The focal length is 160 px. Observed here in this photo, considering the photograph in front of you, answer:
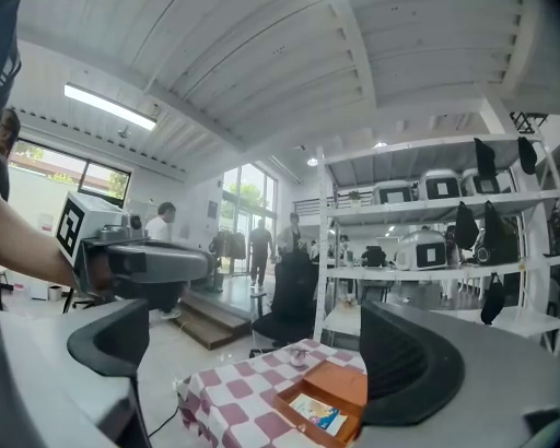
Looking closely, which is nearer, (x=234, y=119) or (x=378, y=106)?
(x=378, y=106)

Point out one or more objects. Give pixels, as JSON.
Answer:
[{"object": "container", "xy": [342, 387]}, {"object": "package", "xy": [321, 413]}]

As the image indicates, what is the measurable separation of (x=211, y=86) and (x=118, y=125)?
1.756 m

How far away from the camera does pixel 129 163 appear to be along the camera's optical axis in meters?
2.388

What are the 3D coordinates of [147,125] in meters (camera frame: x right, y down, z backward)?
(-1.556, -1.213, -1.418)

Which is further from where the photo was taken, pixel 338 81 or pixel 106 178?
pixel 106 178

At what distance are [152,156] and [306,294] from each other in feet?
12.109

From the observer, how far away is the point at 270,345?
173.0 cm

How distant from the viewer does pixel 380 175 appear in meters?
1.451

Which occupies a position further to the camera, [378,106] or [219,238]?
[219,238]

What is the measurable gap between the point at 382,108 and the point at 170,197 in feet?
13.346

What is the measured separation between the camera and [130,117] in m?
1.225

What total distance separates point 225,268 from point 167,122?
3.759 m

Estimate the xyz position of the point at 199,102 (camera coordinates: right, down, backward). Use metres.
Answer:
(-0.958, -1.548, -1.633)

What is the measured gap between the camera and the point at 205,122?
6.101ft

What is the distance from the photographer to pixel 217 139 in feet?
7.022

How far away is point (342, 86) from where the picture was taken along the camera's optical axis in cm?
151.8

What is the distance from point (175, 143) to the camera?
2.370 meters
